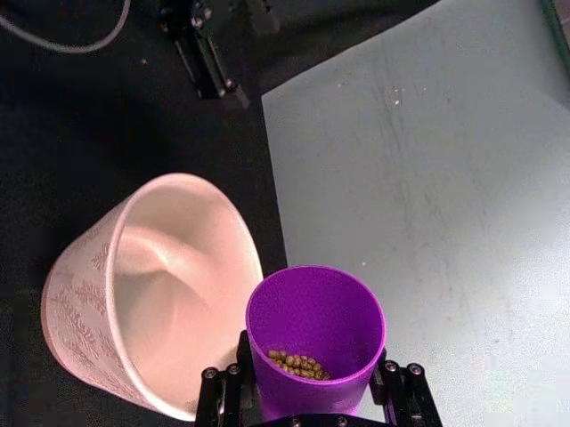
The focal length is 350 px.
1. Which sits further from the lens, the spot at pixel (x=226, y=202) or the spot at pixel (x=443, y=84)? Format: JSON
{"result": "spot at pixel (x=443, y=84)"}
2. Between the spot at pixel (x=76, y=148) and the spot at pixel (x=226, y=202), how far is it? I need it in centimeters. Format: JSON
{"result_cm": 10.7}
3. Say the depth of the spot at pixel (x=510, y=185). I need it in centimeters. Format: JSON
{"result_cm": 64.4}
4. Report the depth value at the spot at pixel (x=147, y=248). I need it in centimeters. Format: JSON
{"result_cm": 24.8}
